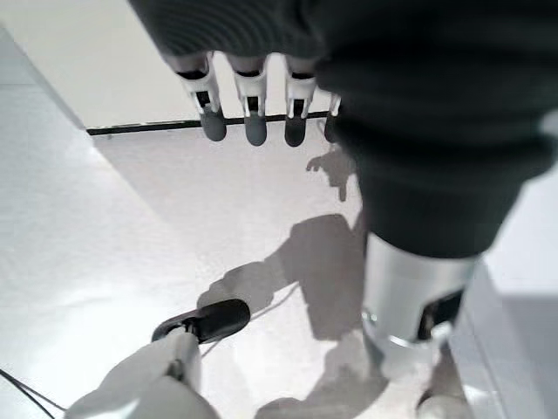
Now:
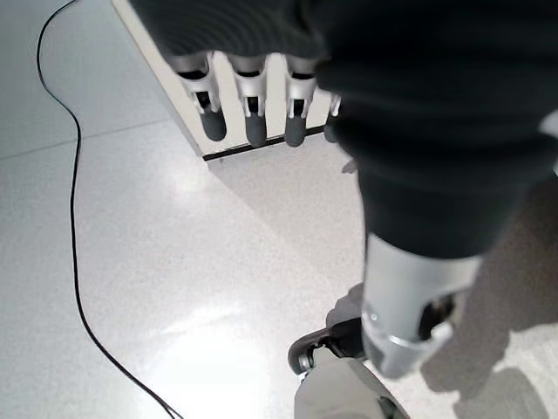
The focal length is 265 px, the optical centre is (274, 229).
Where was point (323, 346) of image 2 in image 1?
[183, 325]
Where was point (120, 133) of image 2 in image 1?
out of view
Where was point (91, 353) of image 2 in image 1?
out of view
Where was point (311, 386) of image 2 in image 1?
[127, 362]
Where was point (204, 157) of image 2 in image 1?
[88, 131]
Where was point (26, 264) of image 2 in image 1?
out of view
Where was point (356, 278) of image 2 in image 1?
[231, 267]
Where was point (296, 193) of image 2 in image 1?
[185, 182]
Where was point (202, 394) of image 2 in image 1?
[58, 375]
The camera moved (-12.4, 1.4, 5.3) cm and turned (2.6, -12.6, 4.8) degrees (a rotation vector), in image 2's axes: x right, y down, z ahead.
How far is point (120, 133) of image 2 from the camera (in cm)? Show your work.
In image 1: out of view, so can't triangulate
Depth ≈ 71.2 cm
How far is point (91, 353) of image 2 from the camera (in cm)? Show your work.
In image 1: out of view, so can't triangulate
Depth ≈ 54.8 cm
